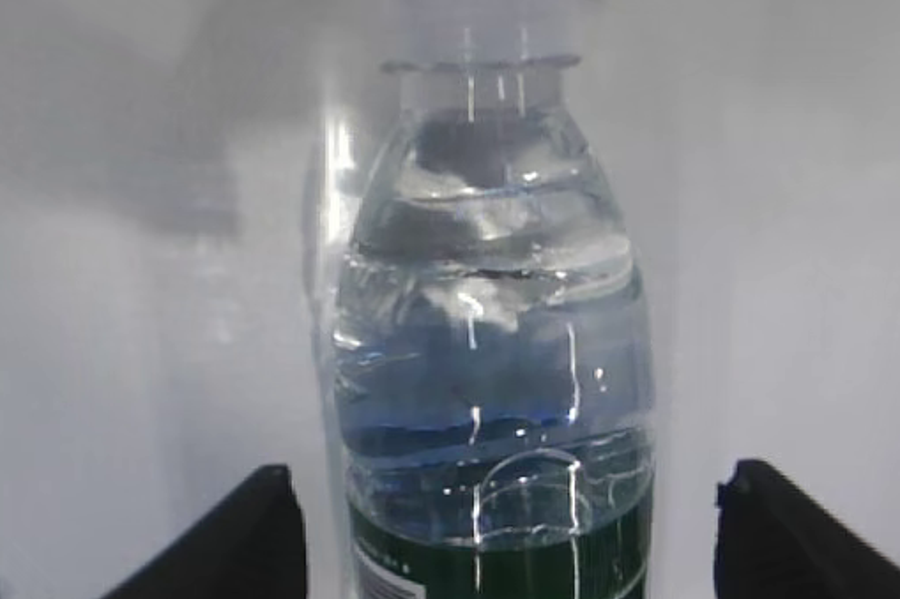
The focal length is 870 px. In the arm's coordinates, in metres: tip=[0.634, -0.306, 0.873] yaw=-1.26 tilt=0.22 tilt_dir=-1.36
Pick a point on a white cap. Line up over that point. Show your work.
White cap: at (474, 2)
Spot straight below the gripper: (477, 403)
Gap right in the image ≈ 0.004 m
Gap up in the image ≈ 0.061 m
Image right, in the arm's axes = (cos(yaw), sin(yaw)) = (cos(-1.26), sin(-1.26)) = (0.306, -0.952)
Image up, in the arm's axes = (-sin(yaw), cos(yaw)) = (0.952, 0.306)
Move = gap right * image right + gap up * image up = 0.004 * (0.306, -0.952) + 0.061 * (0.952, 0.306) = (0.059, 0.015) m
Goal = tip + move = (0.634, -0.306) + (0.059, 0.015) = (0.693, -0.291) m
Distance to move = sqrt(0.059^2 + 0.015^2) = 0.061 m
Lined up to begin with (within 0.02 m)? 0.061 >= 0.02, so no
